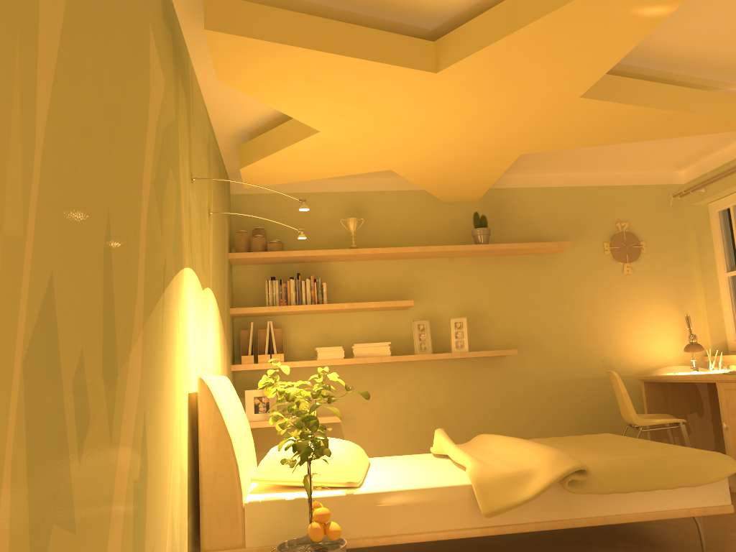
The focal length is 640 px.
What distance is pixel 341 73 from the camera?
109 inches

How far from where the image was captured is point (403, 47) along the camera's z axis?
9.04 ft

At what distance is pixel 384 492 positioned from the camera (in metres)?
2.62

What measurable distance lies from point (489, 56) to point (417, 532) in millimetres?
2004

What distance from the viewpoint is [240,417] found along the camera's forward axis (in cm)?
324

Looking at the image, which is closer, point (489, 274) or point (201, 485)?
point (201, 485)

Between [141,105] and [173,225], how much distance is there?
570 mm

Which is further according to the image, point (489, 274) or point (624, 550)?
point (489, 274)

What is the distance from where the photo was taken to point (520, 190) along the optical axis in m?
5.25

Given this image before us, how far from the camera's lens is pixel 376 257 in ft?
16.1

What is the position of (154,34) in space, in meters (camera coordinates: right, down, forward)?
(-0.73, -0.83, 2.19)

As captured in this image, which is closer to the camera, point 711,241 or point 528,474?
point 528,474

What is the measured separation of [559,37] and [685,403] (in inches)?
138

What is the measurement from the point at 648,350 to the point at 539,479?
118 inches

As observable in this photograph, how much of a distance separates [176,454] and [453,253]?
305 cm

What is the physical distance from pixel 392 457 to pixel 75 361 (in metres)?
2.61

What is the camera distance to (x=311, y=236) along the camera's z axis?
498 cm

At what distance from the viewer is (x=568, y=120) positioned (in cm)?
345

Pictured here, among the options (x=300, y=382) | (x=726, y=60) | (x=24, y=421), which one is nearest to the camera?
(x=24, y=421)

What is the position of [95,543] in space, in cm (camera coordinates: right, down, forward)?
(-57, 56, 134)

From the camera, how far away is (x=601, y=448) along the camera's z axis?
3195mm

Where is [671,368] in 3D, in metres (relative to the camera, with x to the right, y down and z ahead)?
(2.46, 0.75, 5.16)

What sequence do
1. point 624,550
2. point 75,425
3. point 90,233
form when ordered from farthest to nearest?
point 624,550
point 90,233
point 75,425
